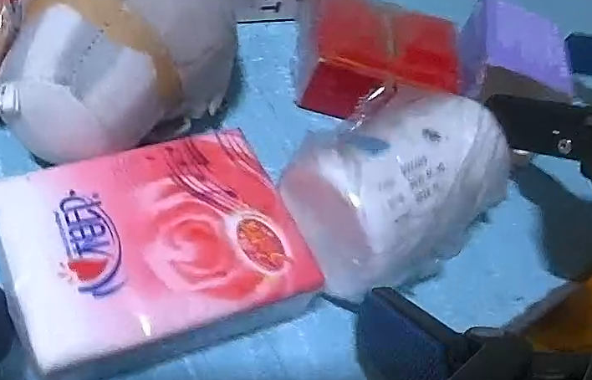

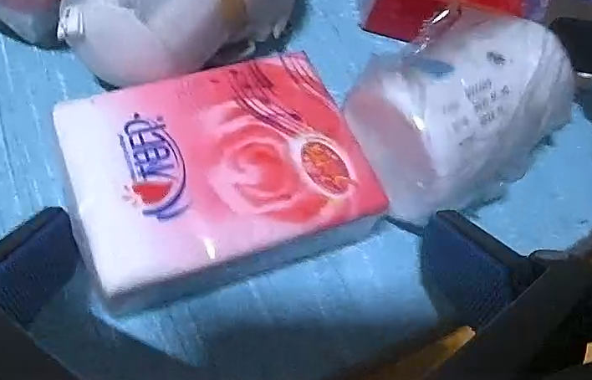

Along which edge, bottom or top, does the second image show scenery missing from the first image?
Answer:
bottom
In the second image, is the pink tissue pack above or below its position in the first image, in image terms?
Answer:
above
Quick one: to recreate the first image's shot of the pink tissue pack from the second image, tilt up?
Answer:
yes
